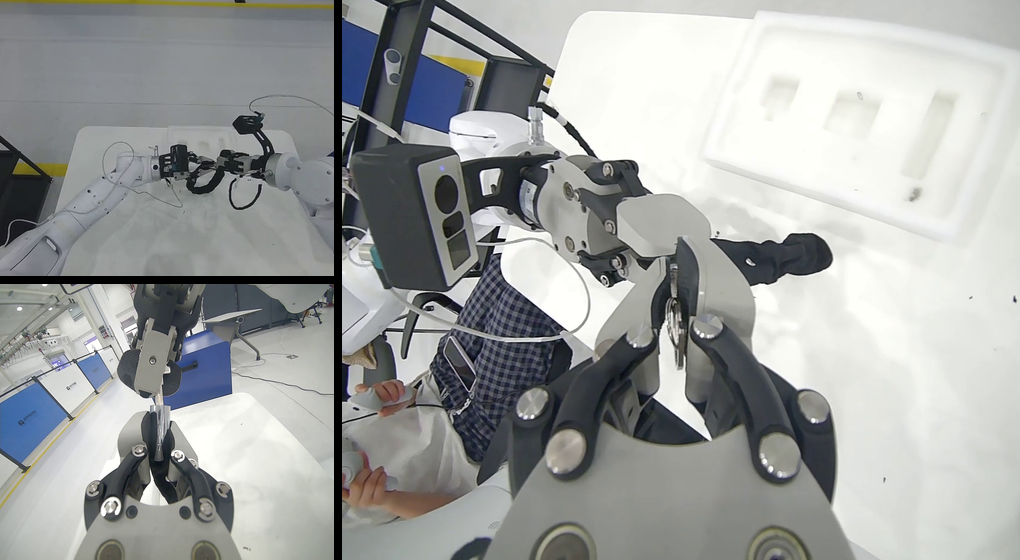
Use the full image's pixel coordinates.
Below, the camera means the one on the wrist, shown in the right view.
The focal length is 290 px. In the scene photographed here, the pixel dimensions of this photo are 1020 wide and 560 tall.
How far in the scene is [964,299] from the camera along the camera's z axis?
0.979 ft

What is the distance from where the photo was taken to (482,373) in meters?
0.735

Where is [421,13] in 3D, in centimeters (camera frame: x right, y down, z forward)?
(-59.6, -60.1, 53.0)

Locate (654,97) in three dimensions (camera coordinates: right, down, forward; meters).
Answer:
(-0.047, -0.310, 0.451)

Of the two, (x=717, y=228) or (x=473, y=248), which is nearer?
(x=473, y=248)

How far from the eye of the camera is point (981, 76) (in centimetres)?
24.6

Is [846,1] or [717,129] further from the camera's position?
[846,1]

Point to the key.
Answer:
[675,325]

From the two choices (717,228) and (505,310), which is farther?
(505,310)

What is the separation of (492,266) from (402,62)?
0.543 metres

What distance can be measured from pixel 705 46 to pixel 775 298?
1.310 feet

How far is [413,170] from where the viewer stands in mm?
112

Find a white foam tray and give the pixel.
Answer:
[866,132]

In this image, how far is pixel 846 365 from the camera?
36.1cm

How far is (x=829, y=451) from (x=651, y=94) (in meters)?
0.534

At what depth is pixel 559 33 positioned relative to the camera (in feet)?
4.149

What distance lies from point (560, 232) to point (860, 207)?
31.7 cm

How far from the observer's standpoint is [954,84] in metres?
0.260

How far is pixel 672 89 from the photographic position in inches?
17.10
